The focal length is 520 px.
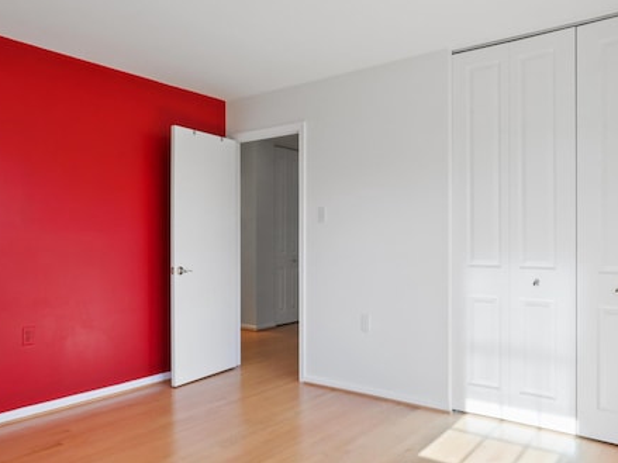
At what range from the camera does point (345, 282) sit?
4.07 m

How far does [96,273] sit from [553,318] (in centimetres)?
313

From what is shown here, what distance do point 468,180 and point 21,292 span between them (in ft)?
9.99

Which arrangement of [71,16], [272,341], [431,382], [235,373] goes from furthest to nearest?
[272,341] → [235,373] → [431,382] → [71,16]

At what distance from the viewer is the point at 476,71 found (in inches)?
139

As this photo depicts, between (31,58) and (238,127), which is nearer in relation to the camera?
(31,58)

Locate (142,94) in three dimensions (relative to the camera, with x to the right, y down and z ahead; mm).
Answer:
(-1331, -1088, 4162)

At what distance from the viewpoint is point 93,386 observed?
3.74 metres

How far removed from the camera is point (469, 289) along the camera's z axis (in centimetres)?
351

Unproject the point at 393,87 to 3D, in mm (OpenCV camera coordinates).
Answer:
(610, -1039, 3840)

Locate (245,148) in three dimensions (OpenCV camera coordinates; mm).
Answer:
(-834, -1081, 6824)

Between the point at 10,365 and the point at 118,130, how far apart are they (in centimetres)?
185

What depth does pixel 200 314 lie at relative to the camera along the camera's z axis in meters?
4.28

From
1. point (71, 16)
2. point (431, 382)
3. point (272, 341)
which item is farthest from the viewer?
point (272, 341)

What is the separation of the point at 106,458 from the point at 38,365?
42.0 inches

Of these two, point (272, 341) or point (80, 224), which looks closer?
point (80, 224)

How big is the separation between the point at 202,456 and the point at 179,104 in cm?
293

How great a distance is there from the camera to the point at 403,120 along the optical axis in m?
3.79

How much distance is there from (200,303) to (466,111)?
2516 mm

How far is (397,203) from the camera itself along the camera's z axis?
3.80m

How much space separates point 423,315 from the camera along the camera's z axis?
3.66 meters

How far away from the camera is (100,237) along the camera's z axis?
12.6 feet

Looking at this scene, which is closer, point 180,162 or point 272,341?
point 180,162
